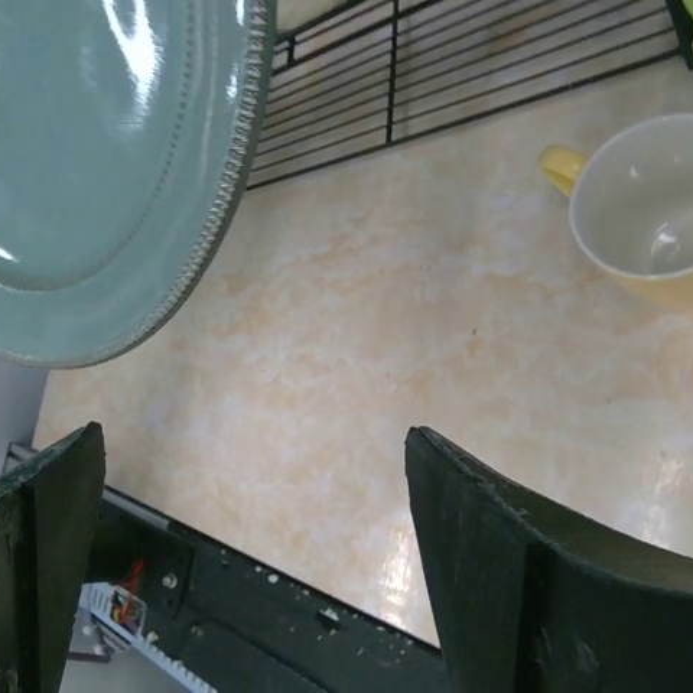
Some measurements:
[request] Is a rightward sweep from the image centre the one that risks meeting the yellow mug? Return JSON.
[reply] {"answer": "yes"}
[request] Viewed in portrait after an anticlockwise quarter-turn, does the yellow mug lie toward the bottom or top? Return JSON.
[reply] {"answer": "top"}
